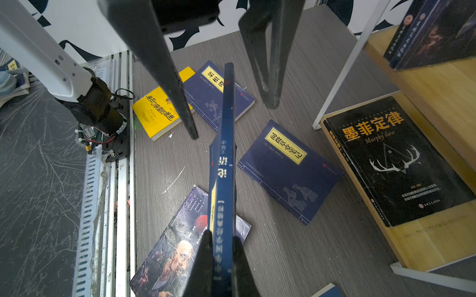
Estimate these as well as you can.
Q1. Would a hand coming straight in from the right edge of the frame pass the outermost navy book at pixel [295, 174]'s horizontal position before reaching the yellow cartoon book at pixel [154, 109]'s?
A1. yes

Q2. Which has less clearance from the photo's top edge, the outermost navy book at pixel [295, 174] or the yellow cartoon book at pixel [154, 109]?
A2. the yellow cartoon book

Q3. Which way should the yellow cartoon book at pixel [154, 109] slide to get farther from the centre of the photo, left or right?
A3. left

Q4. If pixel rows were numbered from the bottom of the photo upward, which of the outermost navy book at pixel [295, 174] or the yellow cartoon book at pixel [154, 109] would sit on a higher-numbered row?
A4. the yellow cartoon book

